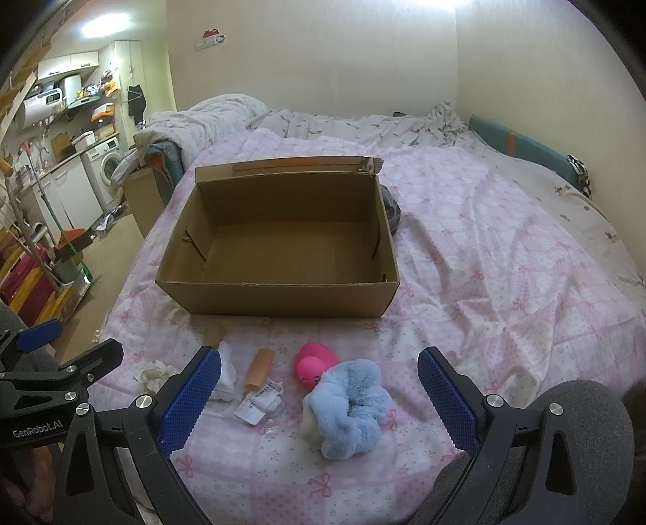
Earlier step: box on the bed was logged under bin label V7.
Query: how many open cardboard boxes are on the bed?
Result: just one
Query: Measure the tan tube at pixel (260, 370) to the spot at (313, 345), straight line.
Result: around 6.4cm
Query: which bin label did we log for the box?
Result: V7
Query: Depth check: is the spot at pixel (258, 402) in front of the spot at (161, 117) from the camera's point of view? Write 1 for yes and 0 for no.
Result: 1
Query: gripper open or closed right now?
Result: open
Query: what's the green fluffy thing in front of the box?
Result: The fluffy thing in front of the box is light blue, not green, and looks like a scrunchie or bunched fabric.
